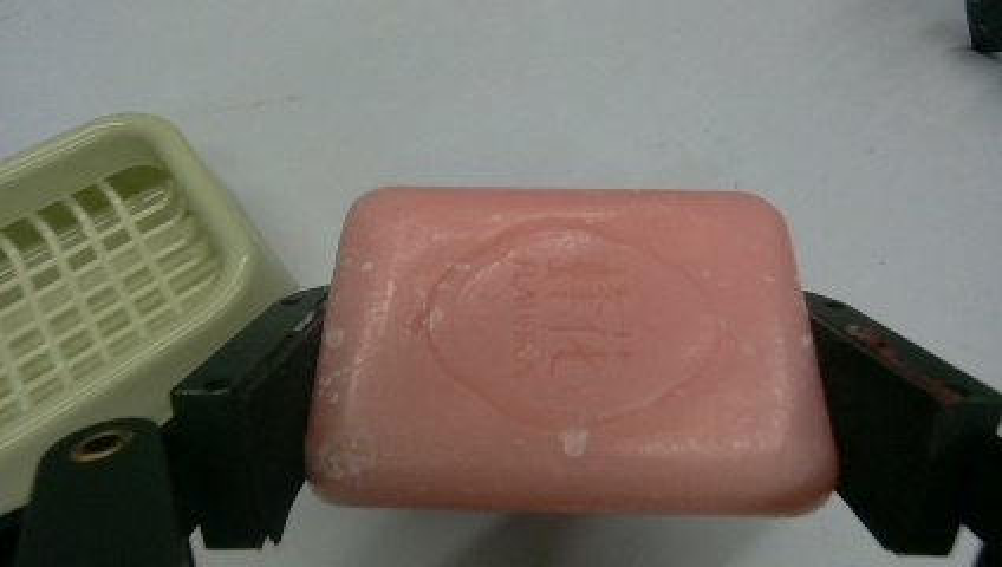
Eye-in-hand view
How wide is the pink soap bar from the gripper's point of view?
A: 44mm
B: 84mm
A: 44mm
Camera distance of the pink soap bar?
A: 67mm
B: 42mm
C: 17mm
D: 27mm
A: 67mm
how long the pink soap bar in real life
A: 131mm
B: 68mm
C: 35mm
B: 68mm
